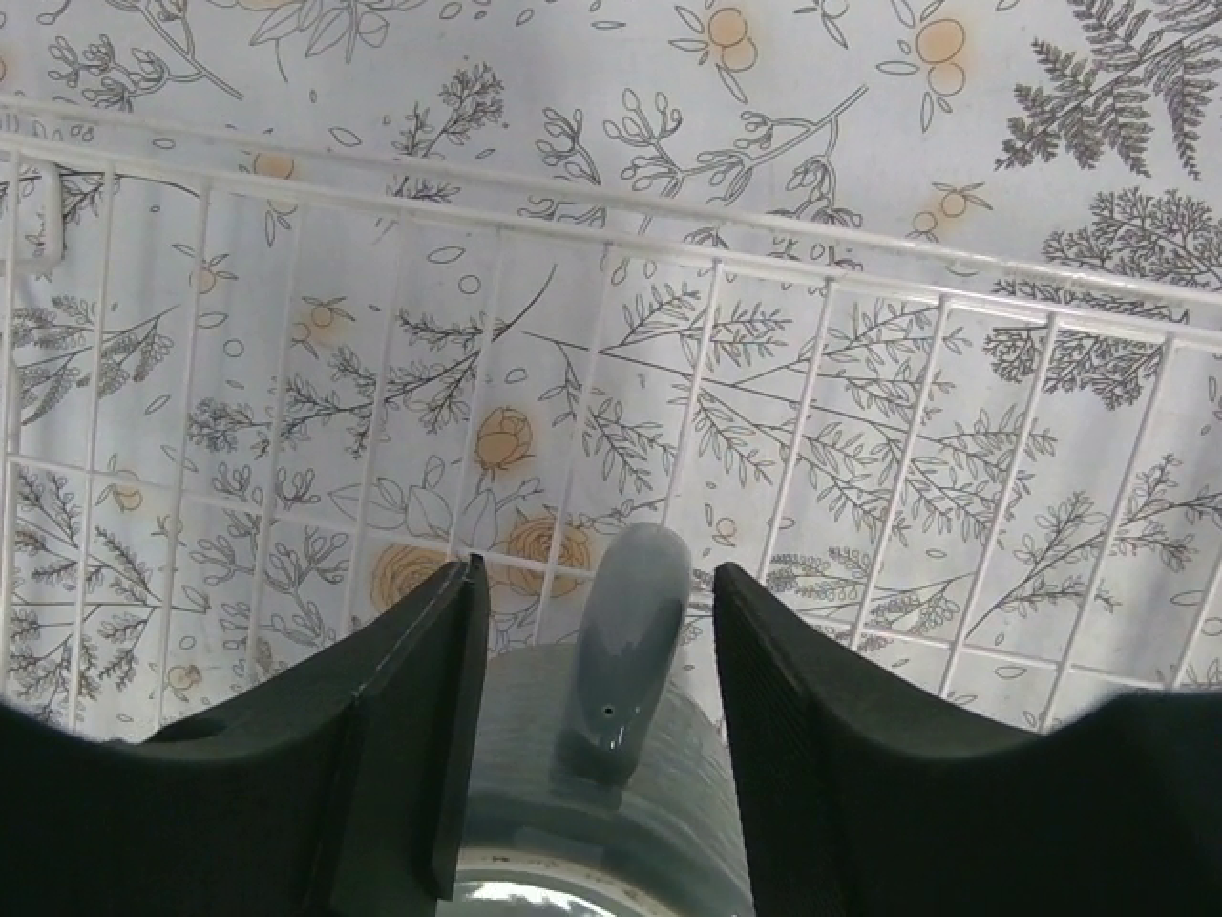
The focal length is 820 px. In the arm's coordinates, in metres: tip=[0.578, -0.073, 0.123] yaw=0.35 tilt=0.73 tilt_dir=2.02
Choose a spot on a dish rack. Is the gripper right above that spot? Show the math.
Dish rack: at (48, 142)
Where the gripper would land: (630, 479)
Offset right in the image ≈ -0.159 m
Offset up in the image ≈ 0.095 m
Image right, in the arm's axes = (cos(yaw), sin(yaw)) = (cos(0.35), sin(0.35)) = (0.939, 0.343)
Image up, in the arm's axes = (-sin(yaw), cos(yaw)) = (-0.343, 0.939)
Move = offset right * image right + offset up * image up = -0.159 * (0.939, 0.343) + 0.095 * (-0.343, 0.939) = (-0.182, 0.035) m
Goal = tip + move = (0.578, -0.073) + (-0.182, 0.035) = (0.396, -0.038) m
Distance to move = sqrt((-0.182)^2 + 0.035^2) = 0.185 m
Lined up (within 0.02 m)? 0.185 >= 0.02, so no
